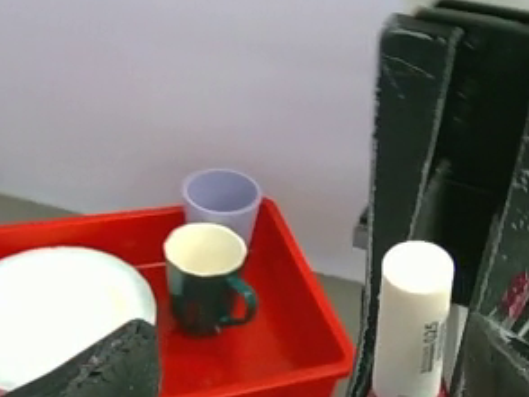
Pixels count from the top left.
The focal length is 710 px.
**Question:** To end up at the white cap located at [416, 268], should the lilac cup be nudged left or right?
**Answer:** right

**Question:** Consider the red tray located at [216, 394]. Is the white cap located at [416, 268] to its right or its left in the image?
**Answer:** right

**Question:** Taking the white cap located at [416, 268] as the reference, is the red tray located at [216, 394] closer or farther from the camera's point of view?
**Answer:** farther

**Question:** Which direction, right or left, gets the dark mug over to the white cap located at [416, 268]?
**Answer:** right

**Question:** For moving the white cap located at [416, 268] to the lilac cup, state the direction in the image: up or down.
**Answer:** up

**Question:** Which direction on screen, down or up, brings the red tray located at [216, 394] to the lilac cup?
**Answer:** up

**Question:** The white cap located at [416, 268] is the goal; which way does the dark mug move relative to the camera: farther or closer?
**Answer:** closer

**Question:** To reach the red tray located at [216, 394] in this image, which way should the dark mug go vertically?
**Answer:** down

